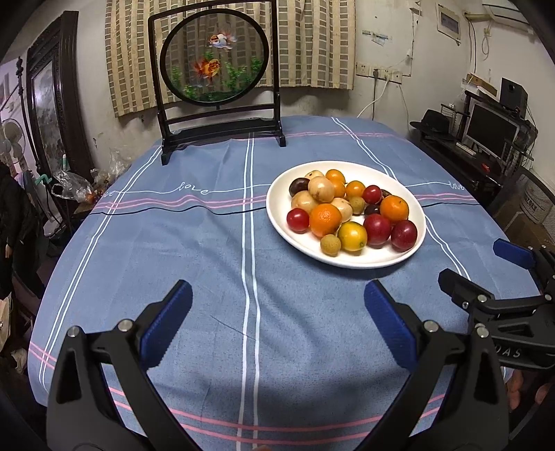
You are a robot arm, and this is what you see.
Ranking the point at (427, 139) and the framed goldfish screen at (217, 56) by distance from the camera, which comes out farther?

point at (427, 139)

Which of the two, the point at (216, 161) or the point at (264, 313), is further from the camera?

point at (216, 161)

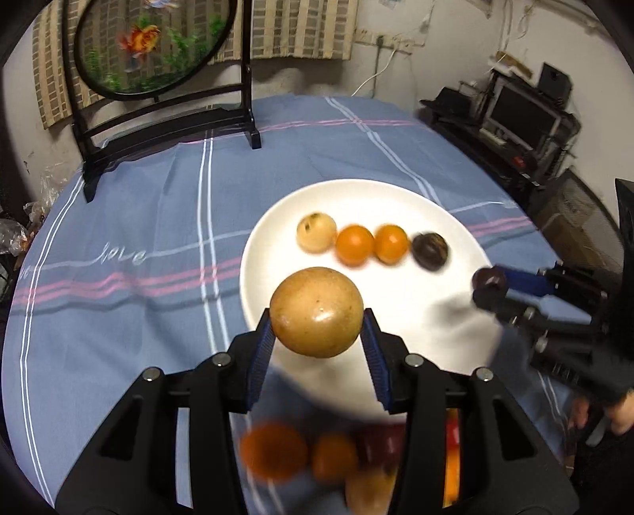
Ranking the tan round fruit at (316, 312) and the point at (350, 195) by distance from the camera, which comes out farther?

point at (350, 195)

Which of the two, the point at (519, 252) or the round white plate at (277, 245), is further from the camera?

point at (519, 252)

